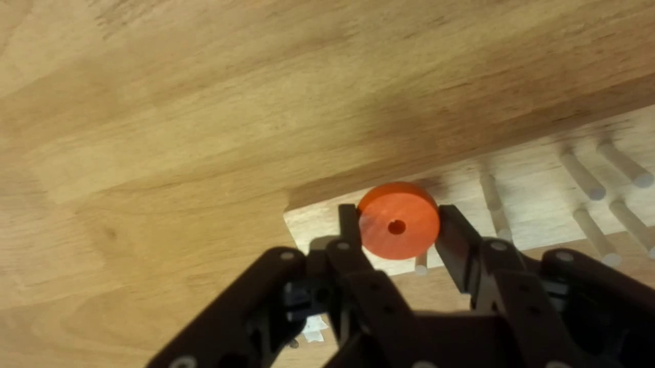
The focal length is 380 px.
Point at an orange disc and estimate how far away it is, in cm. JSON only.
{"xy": [399, 212], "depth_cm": 15.7}
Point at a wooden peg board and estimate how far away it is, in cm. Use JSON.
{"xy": [542, 197], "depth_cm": 17.1}
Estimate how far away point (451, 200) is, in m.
0.184
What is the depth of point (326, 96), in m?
0.191
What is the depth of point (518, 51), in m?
0.161
